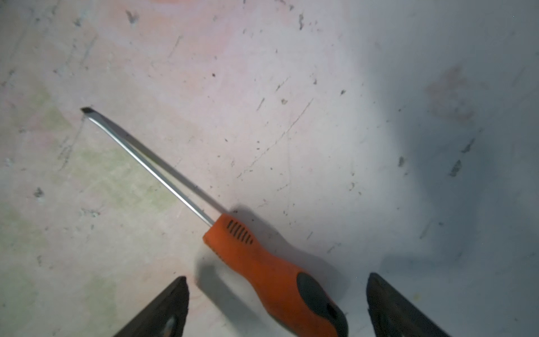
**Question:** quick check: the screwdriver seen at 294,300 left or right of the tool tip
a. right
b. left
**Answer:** a. right

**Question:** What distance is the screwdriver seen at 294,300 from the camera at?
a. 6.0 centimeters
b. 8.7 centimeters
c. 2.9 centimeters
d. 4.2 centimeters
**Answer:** b. 8.7 centimeters

